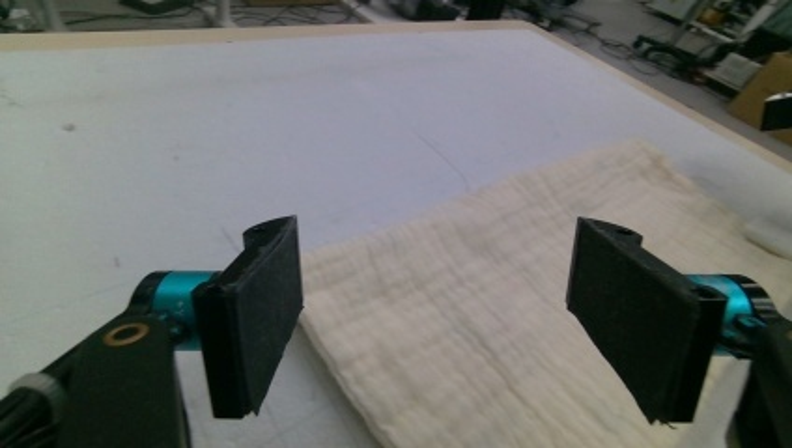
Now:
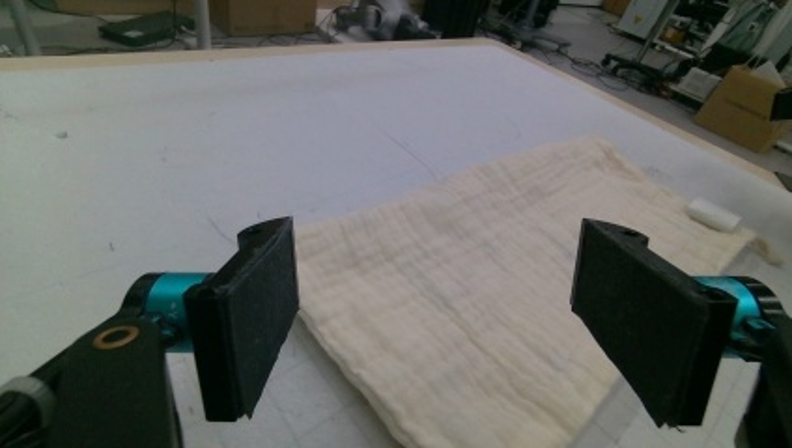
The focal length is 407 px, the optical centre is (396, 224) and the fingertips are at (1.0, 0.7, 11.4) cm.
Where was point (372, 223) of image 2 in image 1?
[402, 243]
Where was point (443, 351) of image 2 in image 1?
[479, 402]
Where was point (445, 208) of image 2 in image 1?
[482, 226]
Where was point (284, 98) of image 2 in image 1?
[307, 86]
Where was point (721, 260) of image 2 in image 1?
[784, 292]
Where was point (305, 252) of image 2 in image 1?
[328, 279]
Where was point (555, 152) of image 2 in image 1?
[600, 159]
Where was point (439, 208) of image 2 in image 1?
[476, 226]
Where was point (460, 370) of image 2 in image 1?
[498, 425]
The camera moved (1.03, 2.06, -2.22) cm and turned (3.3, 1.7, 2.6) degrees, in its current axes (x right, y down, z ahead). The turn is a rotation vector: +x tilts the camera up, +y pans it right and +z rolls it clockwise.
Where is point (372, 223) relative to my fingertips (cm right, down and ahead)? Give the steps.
Same point in image 1: (402, 243)
Lens distortion: small
With the camera's turn undone = (402, 243) rotated by (-3.3, -1.7, -2.6) degrees = (391, 267)
Parallax in y = 267 − 223 = 44 px
Pixels from centre = 267 − 224 = 43 px
Depth = (focal length × move down − pixels from centre × move ahead) / parallax = (407 × 2.06 − 43 × (-2.22)) / 44 = (838.42 − (-95.46)) / 44 = 933.88 / 44 = 21.2 cm
Right of the camera = (x − centre x) × depth / focal length = (372 − 396) × 21.2 / 407 = -1.3 cm
Down from the camera = (y − centre y) × depth / focal length = (223 − 224) × 21.2 / 407 = -0.1 cm
From the fingertips = (right, down, depth) − fingertips = (-1.3, -0.1, 21.2) − (1.0, 0.7, 11.4) = (-2.3, -0.8, 9.8) cm
Between the fingers? no
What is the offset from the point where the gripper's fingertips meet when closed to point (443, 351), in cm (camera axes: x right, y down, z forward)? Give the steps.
Same point in image 1: (479, 402)
Lens distortion: small
With the camera's turn undone = (479, 402) rotated by (-3.3, -1.7, -2.6) degrees = (477, 426)
Parallax in y = 426 − 351 = 75 px
Pixels from centre = 426 − 224 = 202 px
Depth = (focal length × move down − pixels from centre × move ahead) / parallax = (407 × 2.06 − 202 × (-2.22)) / 75 = (838.42 − (-448.44)) / 75 = 1286.86 / 75 = 17.2 cm
Right of the camera = (x − centre x) × depth / focal length = (443 − 396) × 17.2 / 407 = 2.0 cm
Down from the camera = (y − centre y) × depth / focal length = (351 − 224) × 17.2 / 407 = 5.4 cm
From the fingertips = (right, down, depth) − fingertips = (2.0, 5.4, 17.2) − (1.0, 0.7, 11.4) = (1.0, 4.7, 5.8) cm
Between the fingers? no
